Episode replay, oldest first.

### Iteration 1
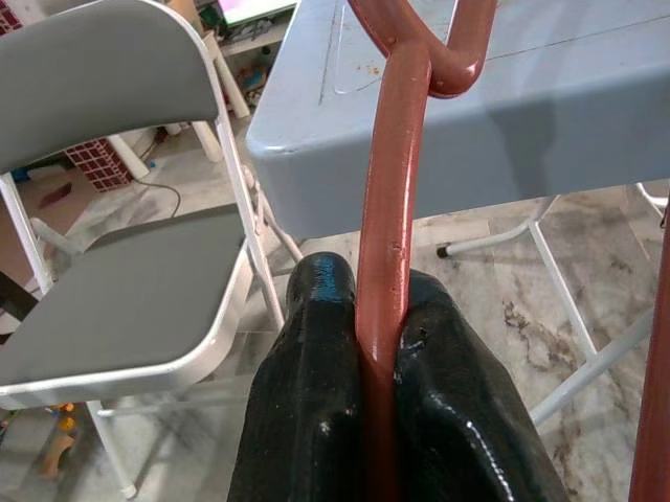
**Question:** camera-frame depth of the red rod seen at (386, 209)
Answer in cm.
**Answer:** 7.2 centimetres.

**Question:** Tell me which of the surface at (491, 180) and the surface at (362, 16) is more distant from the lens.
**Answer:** The surface at (491, 180).


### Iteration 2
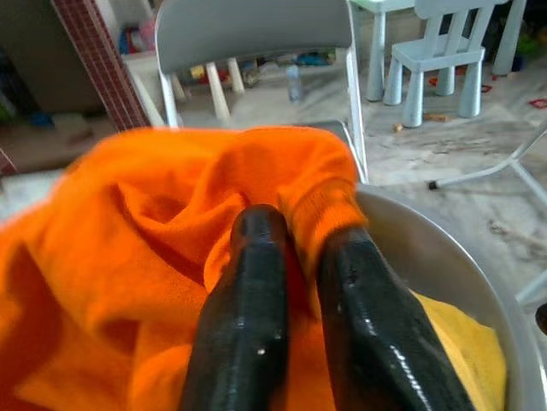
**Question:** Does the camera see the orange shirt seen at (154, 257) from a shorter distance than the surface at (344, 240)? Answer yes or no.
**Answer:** No.

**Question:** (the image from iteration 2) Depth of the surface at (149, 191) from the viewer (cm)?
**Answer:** 11.8 centimetres.

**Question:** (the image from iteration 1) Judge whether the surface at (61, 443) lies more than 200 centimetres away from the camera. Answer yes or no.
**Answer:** No.

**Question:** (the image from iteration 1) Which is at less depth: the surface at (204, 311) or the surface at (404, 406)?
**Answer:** The surface at (404, 406).

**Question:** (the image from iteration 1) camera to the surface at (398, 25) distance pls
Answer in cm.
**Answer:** 8.4 centimetres.

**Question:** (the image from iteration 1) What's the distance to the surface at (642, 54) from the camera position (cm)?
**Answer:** 13.1 centimetres.

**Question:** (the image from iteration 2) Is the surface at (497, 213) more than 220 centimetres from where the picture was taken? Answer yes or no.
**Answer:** No.

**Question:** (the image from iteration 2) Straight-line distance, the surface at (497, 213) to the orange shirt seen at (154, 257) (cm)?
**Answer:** 123.0 centimetres.

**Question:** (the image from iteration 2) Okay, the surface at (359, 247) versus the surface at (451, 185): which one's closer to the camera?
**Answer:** The surface at (359, 247).

